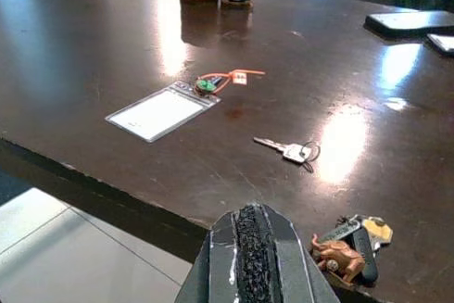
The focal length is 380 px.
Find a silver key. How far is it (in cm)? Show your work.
Position in the image: (296, 153)
Edge pixels: (253, 139), (308, 157)
Size in the image = √((308 - 253)² + (157 - 139)²) = 58 px
Actual size ≈ 5.2 cm
Distance = focal length × actual size / size in the image = 380 × 5.2 / 58 = 34.1 cm
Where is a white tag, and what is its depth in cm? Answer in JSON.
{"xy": [240, 77], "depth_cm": 40.2}
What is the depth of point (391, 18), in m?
0.616
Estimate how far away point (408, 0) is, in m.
0.816
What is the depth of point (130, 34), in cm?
54.7
